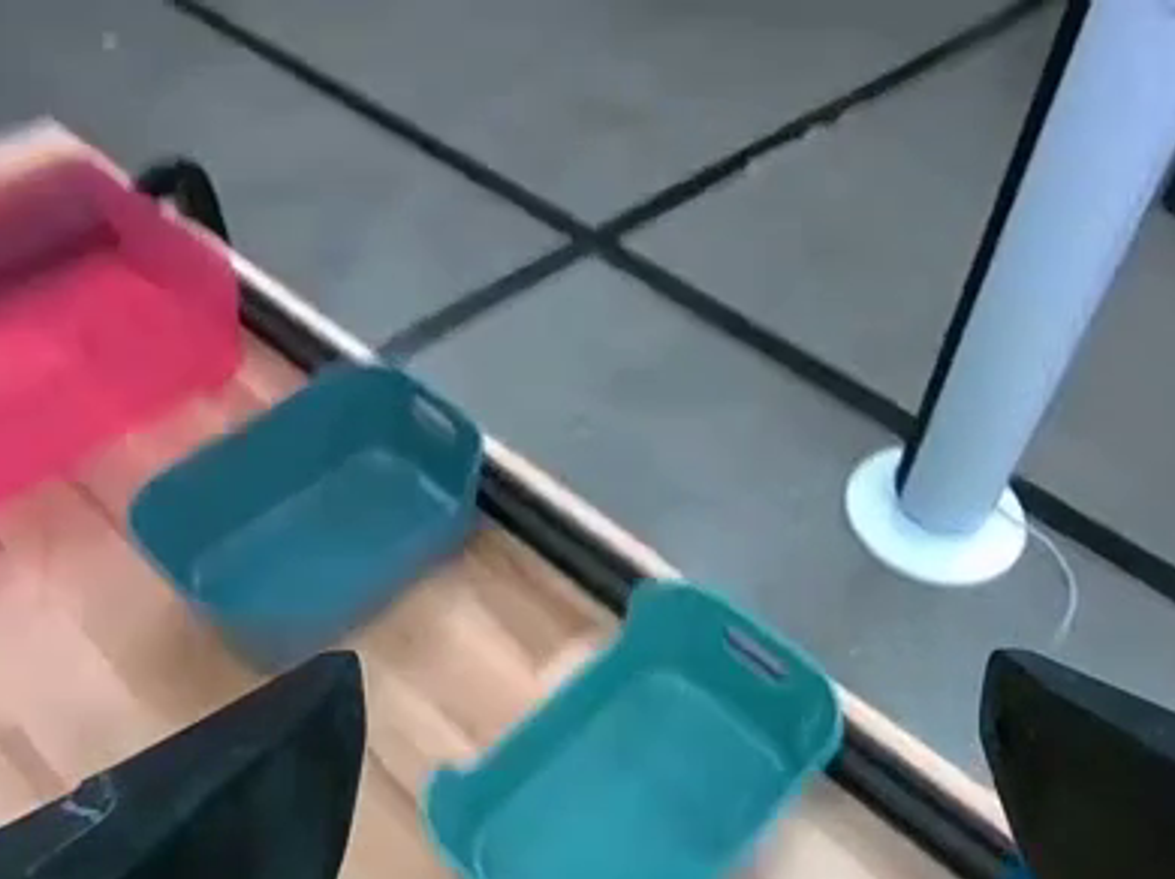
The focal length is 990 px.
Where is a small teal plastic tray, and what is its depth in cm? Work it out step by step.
Location: (598, 826)
Opposite edges: (559, 694), (733, 868)
Apparent size = √((733 − 559)² + (868 − 694)²) = 246 px
True size ≈ 10.0 cm
Distance = focal length × true size / apparent size = 990 × 10.0 / 246 = 40.2 cm
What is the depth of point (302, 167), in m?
2.33
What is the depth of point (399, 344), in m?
1.92
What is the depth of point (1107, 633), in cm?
152.6
